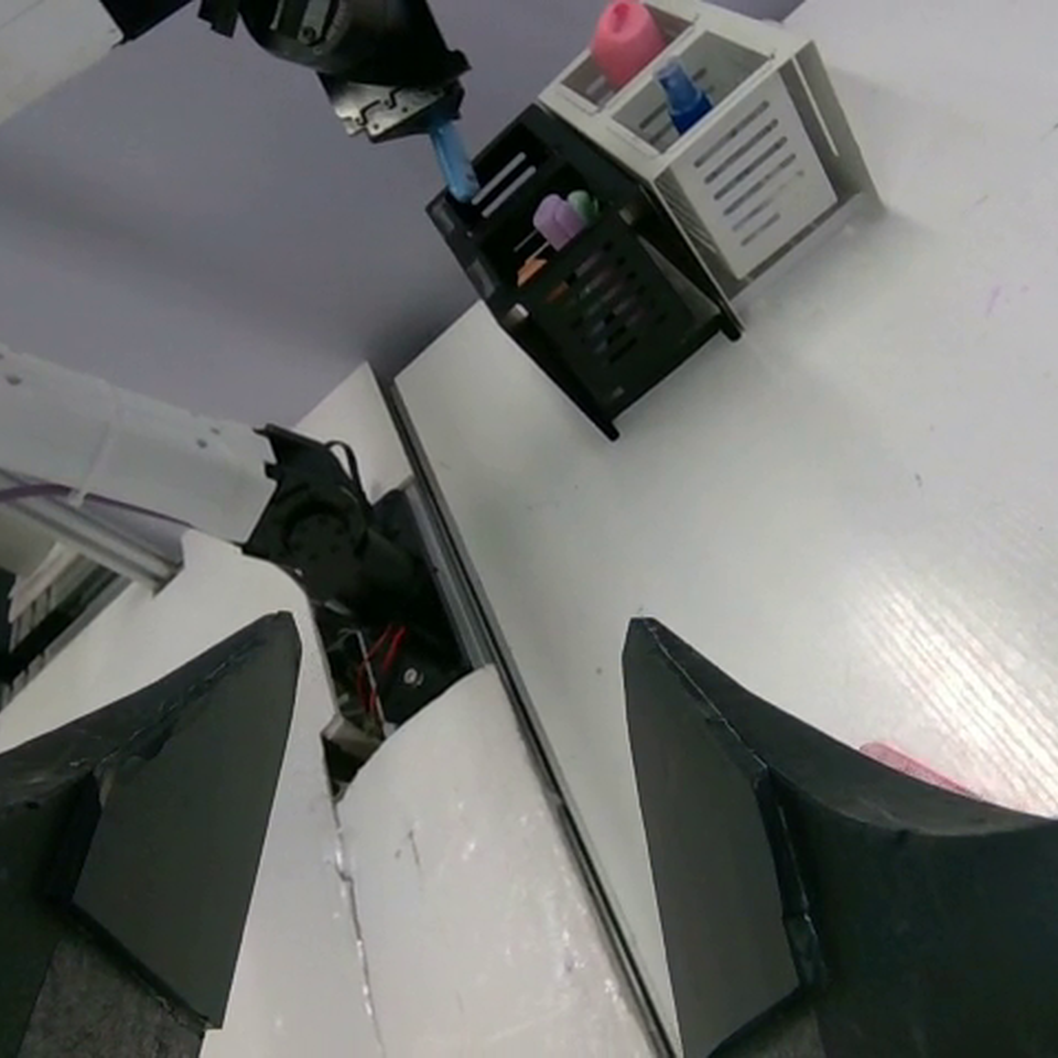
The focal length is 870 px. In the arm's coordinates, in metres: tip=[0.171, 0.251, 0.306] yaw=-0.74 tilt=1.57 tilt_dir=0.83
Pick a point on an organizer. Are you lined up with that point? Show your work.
Organizer: pixel (768, 166)
Where the gripper would land if lowered vertically: (928, 963)
Gap right in the image: about 0.058 m, after correcting for the viewing angle (in raw pixels, the point is left of the landing spot)
Gap up in the image: about 0.394 m
Image right, in the arm's axes = (cos(yaw), sin(yaw)) = (cos(-0.74), sin(-0.74)) = (0.738, -0.674)
Image up, in the arm's axes = (-sin(yaw), cos(yaw)) = (0.674, 0.738)
Move = gap right * image right + gap up * image up = 0.058 * (0.738, -0.674) + 0.394 * (0.674, 0.738) = (0.308, 0.252) m
New position = tip + move = (0.171, 0.251) + (0.308, 0.252) = (0.479, 0.503) m
Distance to move = sqrt(0.308^2 + 0.252^2) = 0.398 m
Lined up (within 0.02 m)? 0.398 >= 0.02, so no
